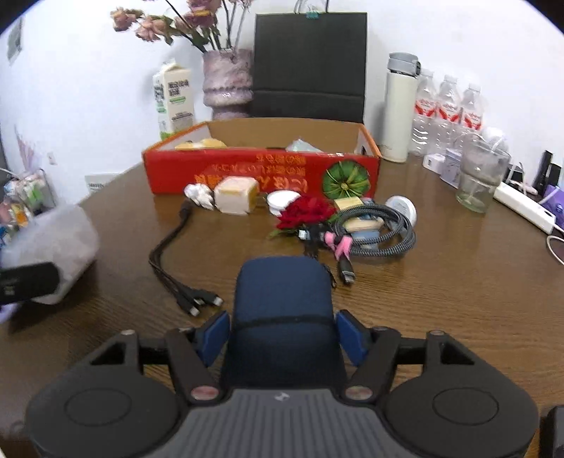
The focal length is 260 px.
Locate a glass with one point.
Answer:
(479, 179)

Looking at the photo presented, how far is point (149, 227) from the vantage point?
0.957ft

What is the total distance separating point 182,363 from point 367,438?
5.5 cm

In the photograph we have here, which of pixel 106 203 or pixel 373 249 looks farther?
pixel 106 203

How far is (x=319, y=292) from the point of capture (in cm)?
14.8

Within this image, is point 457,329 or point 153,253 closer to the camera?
point 457,329

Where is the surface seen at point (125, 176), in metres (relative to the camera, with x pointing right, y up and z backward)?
(-0.322, 0.158, -0.450)

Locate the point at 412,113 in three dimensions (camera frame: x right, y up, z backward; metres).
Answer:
(0.258, 0.279, -0.420)

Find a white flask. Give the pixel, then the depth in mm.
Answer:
(400, 105), 412 mm

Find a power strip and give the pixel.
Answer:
[525,207]

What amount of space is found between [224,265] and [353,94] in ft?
1.470

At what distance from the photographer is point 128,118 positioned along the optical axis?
0.750 metres

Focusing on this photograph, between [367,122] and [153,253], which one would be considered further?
[367,122]

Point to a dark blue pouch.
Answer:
(284, 299)

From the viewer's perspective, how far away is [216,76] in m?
0.493

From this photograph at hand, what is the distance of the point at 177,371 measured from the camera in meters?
0.064

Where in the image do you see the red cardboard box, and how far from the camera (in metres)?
[261,172], 0.311 metres

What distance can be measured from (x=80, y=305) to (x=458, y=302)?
0.353 meters

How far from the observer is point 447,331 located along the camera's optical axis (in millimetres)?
173

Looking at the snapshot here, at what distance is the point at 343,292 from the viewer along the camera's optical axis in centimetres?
21.1

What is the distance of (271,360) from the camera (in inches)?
4.52

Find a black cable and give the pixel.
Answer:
(155,257)

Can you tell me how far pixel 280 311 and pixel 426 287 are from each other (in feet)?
0.496
